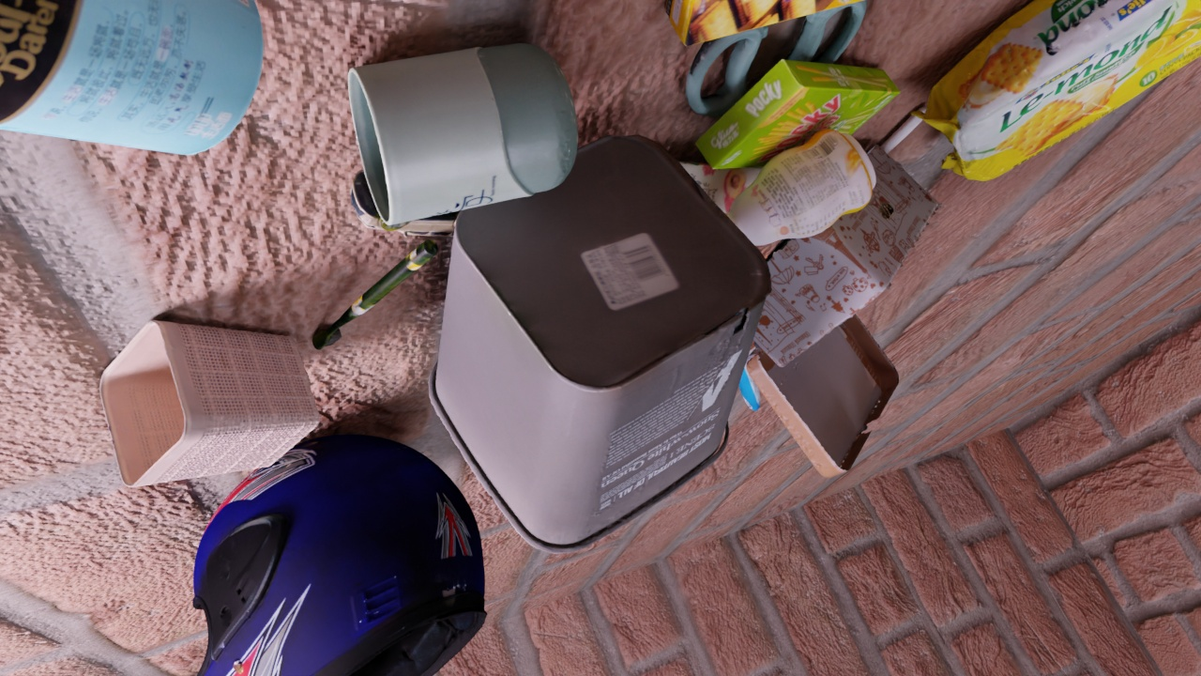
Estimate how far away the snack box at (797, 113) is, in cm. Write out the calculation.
Edge pixels: (696, 145), (891, 80)
True size ≈ 14.7 cm
Apparent size = √((891 - 696)² + (145 - 80)²) = 206 px
Focal length ≈ 860 px
Depth = focal length · true size / apparent size = 860 · 14.7 / 206 = 61.4 cm
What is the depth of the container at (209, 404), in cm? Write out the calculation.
Edge pixels: (103, 405), (316, 405)
True size ≈ 15.2 cm
Apparent size = 316 - 103 = 213 px
Depth = focal length · true size / apparent size = 860 · 15.2 / 213 = 61.4 cm
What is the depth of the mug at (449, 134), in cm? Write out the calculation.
Edge pixels: (359, 150), (573, 104)
True size ≈ 12.2 cm
Apparent size = √((573 - 359)² + (150 - 104)²) = 219 px
Depth = focal length · true size / apparent size = 860 · 12.2 / 219 = 47.9 cm
